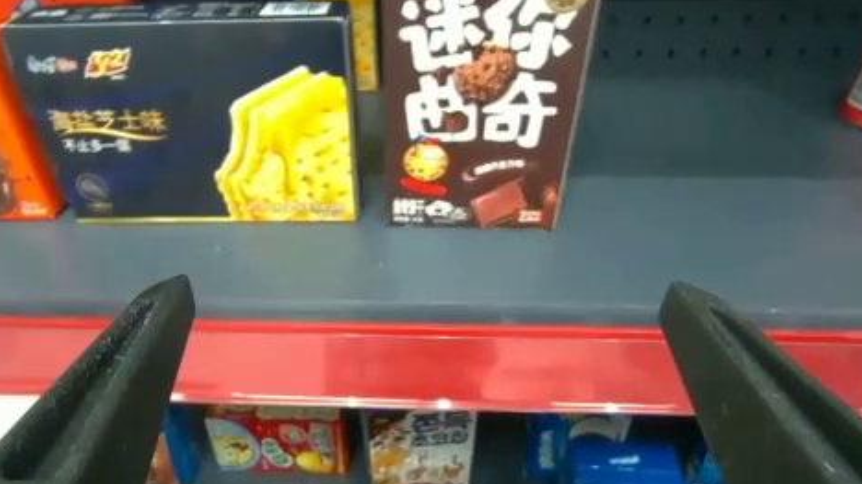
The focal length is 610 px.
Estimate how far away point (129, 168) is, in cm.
31.0
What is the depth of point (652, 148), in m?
0.387
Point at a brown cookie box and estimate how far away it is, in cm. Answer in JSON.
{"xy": [483, 57], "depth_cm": 26.3}
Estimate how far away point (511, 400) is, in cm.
27.8
